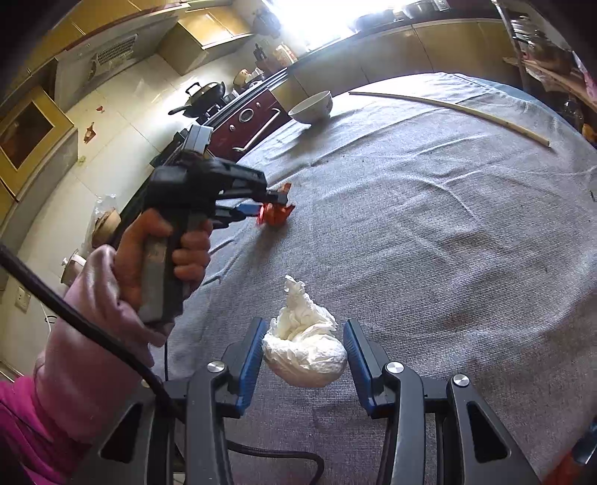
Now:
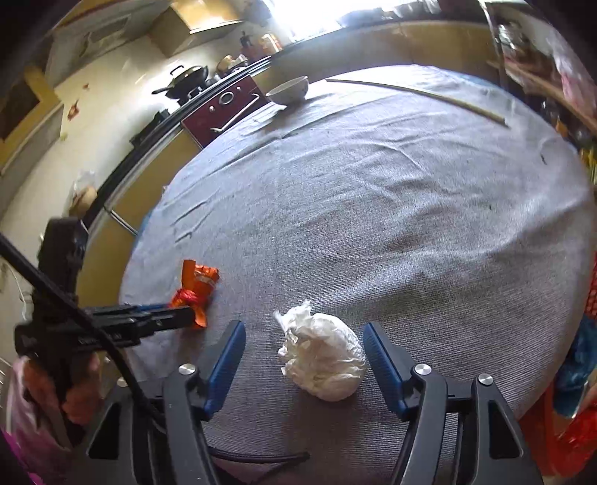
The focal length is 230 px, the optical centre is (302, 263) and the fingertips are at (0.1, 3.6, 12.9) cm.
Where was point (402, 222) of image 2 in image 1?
[457, 293]
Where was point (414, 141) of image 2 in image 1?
[462, 177]
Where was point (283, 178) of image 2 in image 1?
[318, 220]
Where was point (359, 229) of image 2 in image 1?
[409, 299]
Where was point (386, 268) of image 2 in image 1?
[438, 350]
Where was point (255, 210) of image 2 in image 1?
[289, 260]
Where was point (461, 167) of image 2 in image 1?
[515, 213]
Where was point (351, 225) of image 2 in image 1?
[401, 294]
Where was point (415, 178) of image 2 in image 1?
[469, 230]
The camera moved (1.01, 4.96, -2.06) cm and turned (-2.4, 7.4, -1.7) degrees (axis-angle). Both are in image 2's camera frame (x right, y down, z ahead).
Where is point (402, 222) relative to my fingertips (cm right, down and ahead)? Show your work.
In image 1: (457, 293)
Lens distortion: too large to triangulate
Depth by eye ≈ 16.5 cm
Right of the camera ≈ 7.8 cm
Down from the camera ≈ -3.1 cm
Offset = (right, down, depth) − fingertips = (7.8, -3.1, 16.5) − (0.1, 3.6, 12.9) = (7.7, -6.7, 3.6) cm
Is that point where the fingertips would close? no
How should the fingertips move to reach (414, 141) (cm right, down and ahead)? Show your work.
In image 1: (462, 177)
Lens distortion: too large to triangulate
Depth by eye ≈ 21.2 cm
Right of the camera ≈ 12.7 cm
Down from the camera ≈ -13.8 cm
Offset = (right, down, depth) − fingertips = (12.7, -13.8, 21.2) − (0.1, 3.6, 12.9) = (12.6, -17.4, 8.3) cm
Is that point where the fingertips would close? no
